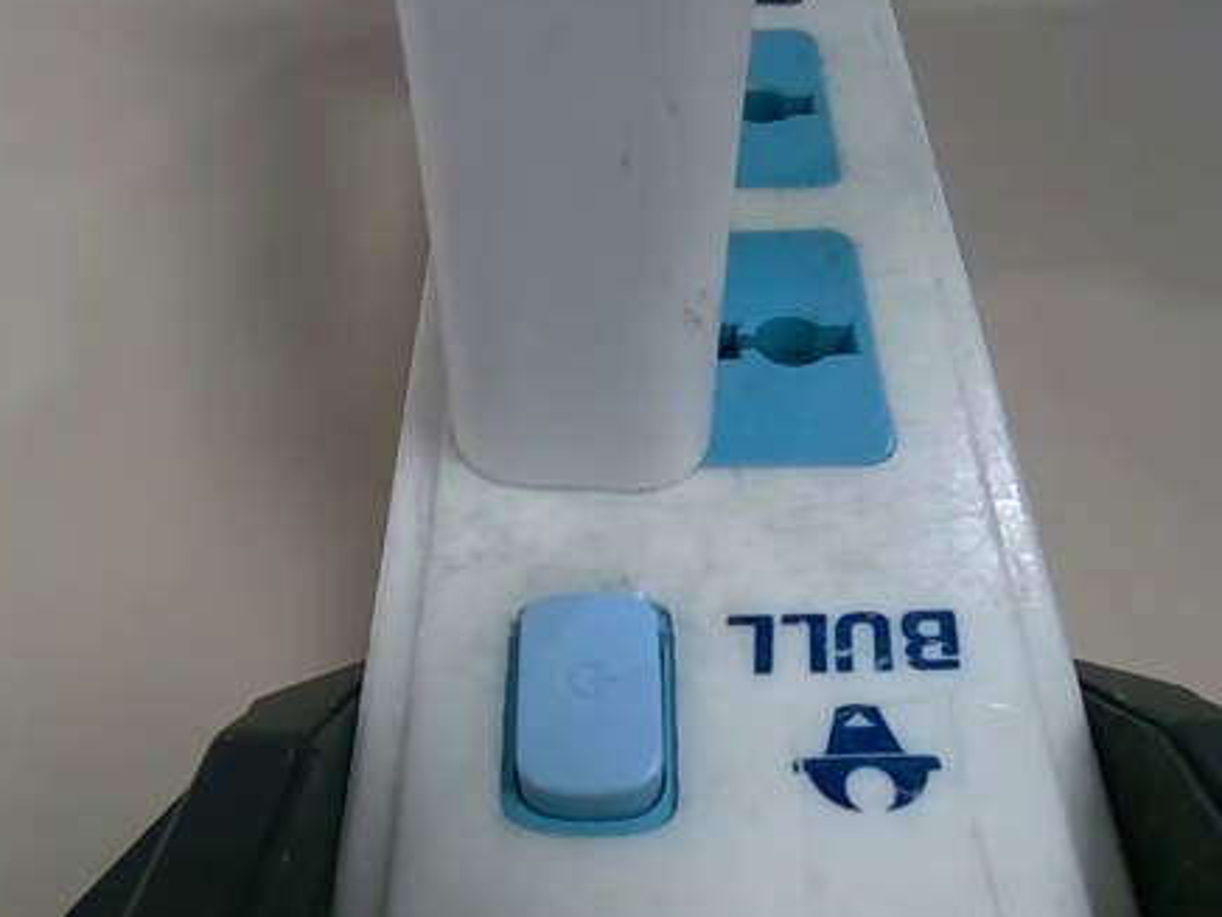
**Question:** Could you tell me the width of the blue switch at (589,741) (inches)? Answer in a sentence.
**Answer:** For the blue switch at (589,741), the width is 0.4 in.

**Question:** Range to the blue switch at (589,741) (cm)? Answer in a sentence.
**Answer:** From where the picture was taken, the blue switch at (589,741) is about 8.2 cm away.

